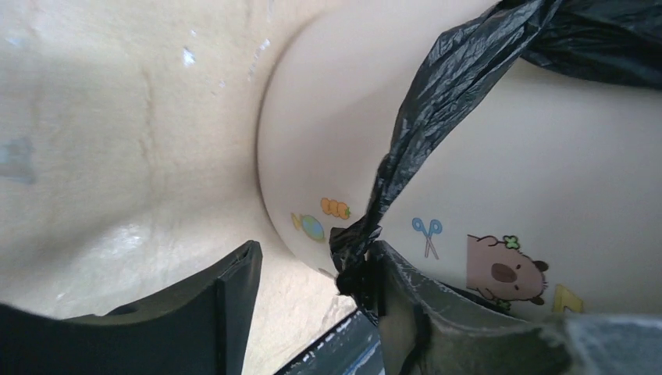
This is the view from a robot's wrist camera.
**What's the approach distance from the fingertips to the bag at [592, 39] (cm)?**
1.7 cm

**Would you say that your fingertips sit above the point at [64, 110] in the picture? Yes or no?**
no

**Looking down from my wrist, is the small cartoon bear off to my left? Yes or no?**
no

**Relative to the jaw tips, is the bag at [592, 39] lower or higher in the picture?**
higher

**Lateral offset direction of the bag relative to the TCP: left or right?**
right

